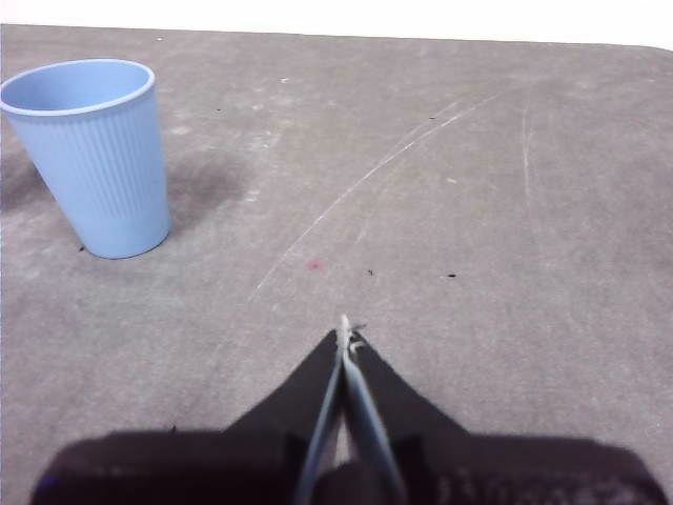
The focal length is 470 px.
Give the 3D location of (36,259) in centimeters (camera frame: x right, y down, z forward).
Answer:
(-20.2, 0.6, 31.2)

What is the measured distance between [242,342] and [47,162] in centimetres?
14.3

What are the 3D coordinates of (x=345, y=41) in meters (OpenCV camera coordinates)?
(0.001, -0.300, 0.681)

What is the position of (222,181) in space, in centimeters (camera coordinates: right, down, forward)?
(-10.0, -5.7, 38.8)

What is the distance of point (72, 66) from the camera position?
28.7cm

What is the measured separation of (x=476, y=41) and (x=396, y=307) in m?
0.546

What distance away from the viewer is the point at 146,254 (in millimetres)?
318

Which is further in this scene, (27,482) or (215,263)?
(215,263)

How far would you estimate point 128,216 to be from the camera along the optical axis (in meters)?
0.288

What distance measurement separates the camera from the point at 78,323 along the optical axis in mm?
271

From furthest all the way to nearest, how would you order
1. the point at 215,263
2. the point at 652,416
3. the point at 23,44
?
the point at 23,44
the point at 215,263
the point at 652,416

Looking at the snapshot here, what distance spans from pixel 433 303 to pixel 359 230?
84 millimetres

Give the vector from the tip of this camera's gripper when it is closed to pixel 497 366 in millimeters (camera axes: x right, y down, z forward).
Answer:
(81, 35, 117)

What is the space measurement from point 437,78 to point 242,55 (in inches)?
10.09

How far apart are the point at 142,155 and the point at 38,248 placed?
0.118m

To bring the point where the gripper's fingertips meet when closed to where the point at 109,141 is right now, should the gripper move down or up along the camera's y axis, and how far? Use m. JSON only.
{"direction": "up", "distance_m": 0.083}

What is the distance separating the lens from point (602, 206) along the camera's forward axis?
36.3 cm

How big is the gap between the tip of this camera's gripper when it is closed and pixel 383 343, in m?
0.133

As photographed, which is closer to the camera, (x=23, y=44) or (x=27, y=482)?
(x=27, y=482)

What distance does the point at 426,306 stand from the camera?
28.4 centimetres

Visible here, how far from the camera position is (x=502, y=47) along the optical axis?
2.171 ft

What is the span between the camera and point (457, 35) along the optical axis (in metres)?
0.693

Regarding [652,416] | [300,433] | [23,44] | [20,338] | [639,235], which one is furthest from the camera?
[23,44]

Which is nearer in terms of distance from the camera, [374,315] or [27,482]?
[27,482]

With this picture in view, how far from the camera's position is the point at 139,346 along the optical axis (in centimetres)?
25.9

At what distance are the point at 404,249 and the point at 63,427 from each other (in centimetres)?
21.6

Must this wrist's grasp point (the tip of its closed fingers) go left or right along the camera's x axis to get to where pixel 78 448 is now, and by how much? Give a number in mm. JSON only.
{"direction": "left", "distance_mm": 31}
